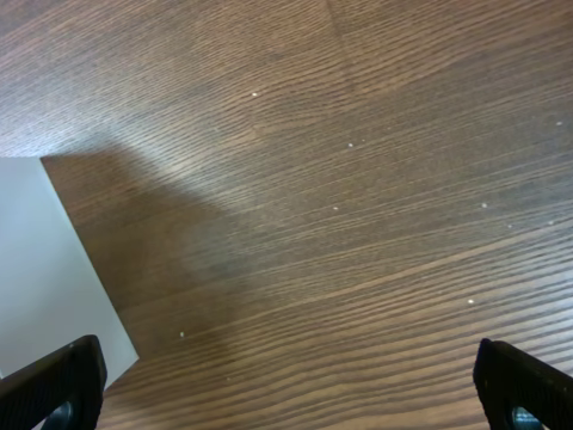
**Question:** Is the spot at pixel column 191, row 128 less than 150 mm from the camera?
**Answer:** No.

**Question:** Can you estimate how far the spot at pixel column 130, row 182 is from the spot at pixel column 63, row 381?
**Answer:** About 244 mm.

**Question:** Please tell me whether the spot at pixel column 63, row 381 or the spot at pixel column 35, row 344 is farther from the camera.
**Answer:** The spot at pixel column 35, row 344.

